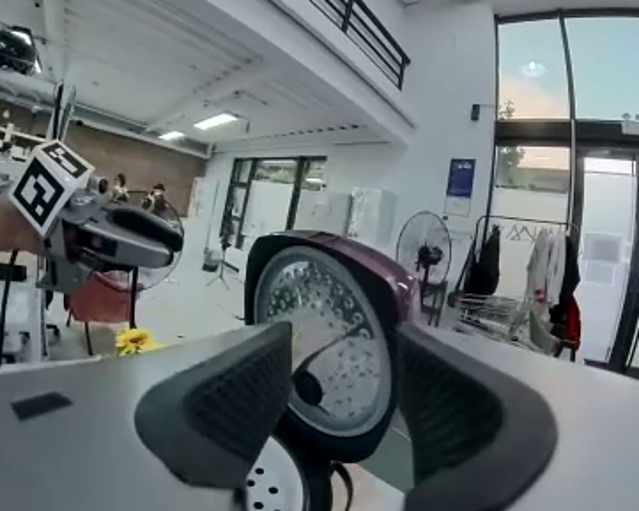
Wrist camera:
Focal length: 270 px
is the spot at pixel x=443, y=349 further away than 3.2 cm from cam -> yep
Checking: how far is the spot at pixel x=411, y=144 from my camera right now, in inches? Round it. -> 122 in
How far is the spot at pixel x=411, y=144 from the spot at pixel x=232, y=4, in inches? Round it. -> 102 in
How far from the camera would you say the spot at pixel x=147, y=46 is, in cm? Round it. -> 205 cm
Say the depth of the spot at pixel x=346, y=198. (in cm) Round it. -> 333 cm
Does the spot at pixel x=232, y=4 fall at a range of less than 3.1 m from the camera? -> yep
